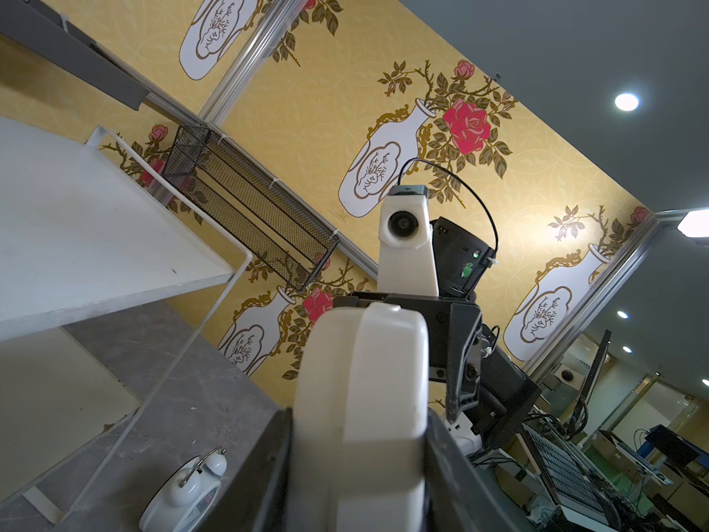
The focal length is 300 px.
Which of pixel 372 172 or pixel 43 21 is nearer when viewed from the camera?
pixel 43 21

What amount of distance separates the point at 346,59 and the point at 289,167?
30.4 cm

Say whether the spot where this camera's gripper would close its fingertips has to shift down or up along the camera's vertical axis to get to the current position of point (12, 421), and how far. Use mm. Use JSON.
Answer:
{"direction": "down", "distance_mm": 68}

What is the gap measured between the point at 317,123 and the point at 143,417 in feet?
2.32

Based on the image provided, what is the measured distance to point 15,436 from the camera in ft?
0.75

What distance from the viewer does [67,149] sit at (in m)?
0.26

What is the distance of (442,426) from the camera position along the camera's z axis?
0.286 ft

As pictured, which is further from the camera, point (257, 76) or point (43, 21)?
point (257, 76)

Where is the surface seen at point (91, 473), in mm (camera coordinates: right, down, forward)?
(-341, 250, 383)

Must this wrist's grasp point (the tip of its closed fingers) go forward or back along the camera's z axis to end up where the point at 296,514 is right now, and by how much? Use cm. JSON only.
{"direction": "back", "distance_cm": 2.3}

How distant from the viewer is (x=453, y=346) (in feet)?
0.67

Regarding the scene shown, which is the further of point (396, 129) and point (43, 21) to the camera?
point (396, 129)

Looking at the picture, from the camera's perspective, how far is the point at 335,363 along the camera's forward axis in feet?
0.27

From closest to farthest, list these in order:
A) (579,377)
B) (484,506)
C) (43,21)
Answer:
(484,506), (43,21), (579,377)

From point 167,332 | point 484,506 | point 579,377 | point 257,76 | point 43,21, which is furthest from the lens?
point 257,76

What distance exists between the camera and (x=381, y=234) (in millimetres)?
205

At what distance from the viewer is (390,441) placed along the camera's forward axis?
75 millimetres

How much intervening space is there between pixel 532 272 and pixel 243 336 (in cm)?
78.7

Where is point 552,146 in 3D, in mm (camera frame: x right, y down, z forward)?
(507, -289, 764)

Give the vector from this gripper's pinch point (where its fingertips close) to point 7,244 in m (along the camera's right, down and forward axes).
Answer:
(-0.166, -0.058, 0.043)

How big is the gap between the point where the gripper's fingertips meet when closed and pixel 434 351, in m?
0.13

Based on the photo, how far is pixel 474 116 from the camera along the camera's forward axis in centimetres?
76.8

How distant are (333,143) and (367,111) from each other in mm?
118

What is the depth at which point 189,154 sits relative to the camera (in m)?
0.77

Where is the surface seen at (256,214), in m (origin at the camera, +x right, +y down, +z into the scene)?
(-0.263, -0.131, 0.785)

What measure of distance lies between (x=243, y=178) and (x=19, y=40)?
494 millimetres

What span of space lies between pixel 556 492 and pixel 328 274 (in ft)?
2.16
